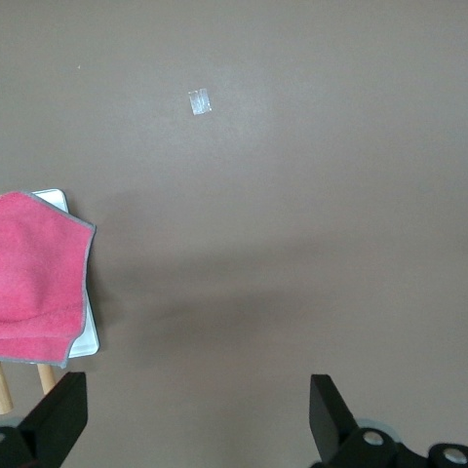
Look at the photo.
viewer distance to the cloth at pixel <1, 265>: 39.7 cm
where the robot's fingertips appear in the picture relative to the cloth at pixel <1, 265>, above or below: below
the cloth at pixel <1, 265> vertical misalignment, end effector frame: 1.3 cm up
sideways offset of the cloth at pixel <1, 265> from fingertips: 22.6 cm left
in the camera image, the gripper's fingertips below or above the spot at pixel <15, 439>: above
